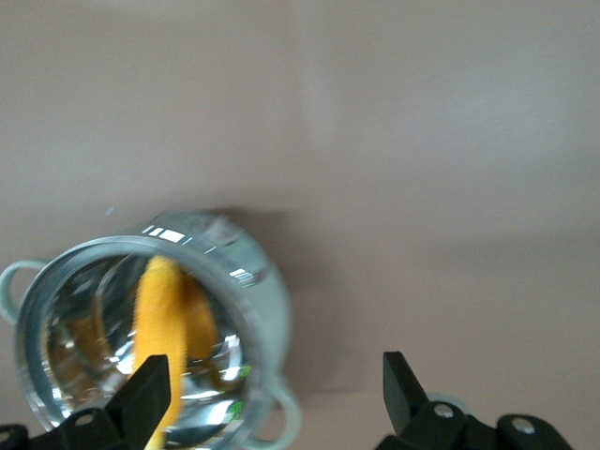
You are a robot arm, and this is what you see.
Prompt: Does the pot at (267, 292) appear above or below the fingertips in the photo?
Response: The pot at (267, 292) appears above the fingertips in the photo.

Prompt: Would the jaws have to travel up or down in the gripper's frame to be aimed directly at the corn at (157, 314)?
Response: You'd move down.

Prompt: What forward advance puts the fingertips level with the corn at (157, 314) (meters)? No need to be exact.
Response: 0.13 m more.

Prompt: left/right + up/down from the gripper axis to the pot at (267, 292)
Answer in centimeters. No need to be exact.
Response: The gripper should go 2 cm left and 3 cm down.

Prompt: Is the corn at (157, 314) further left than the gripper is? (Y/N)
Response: Y.

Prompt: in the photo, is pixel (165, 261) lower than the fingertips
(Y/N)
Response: N.

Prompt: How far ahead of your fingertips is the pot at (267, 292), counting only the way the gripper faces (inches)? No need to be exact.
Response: Estimated 8 in.

